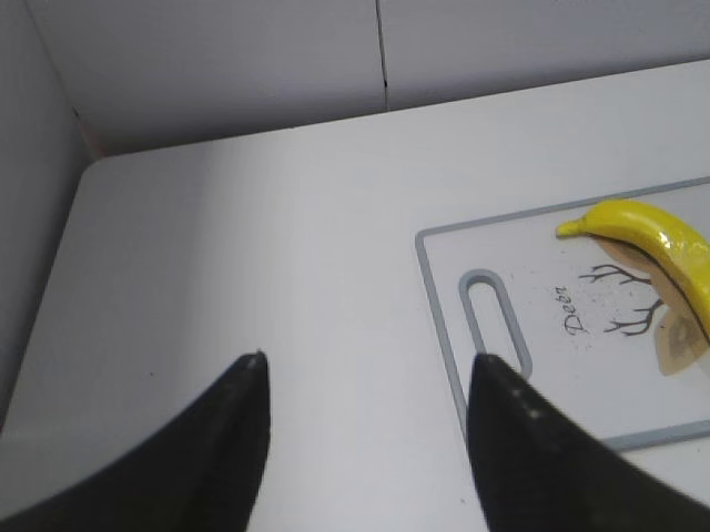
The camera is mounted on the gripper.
Along the gripper's pointing direction, how far is the fingertip plane from the cutting board at pixel (582, 313)? Tell me briefly. Answer: The cutting board at pixel (582, 313): 31.4 cm.
